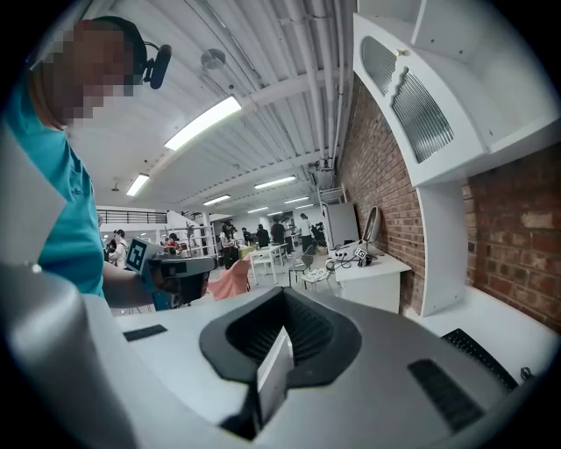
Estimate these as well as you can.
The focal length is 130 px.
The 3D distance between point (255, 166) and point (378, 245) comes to 317 cm.
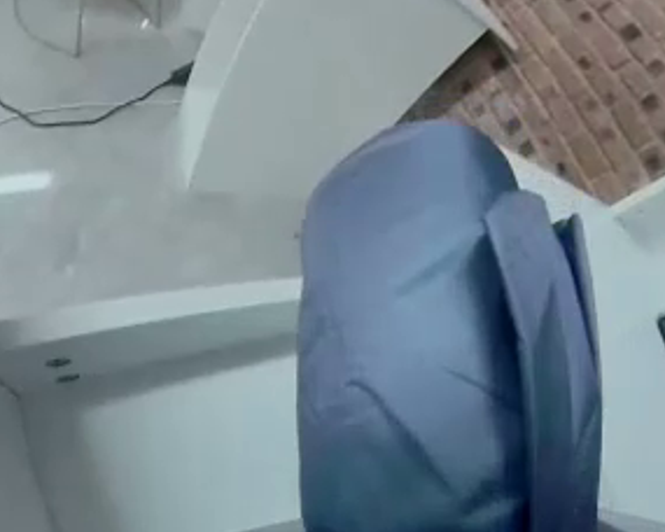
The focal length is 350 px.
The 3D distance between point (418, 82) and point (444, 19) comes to 18 cm.
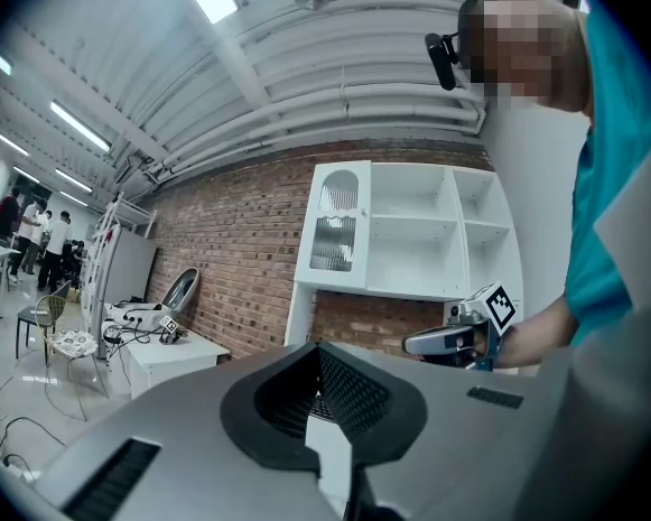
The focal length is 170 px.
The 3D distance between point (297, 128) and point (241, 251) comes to 119 cm.
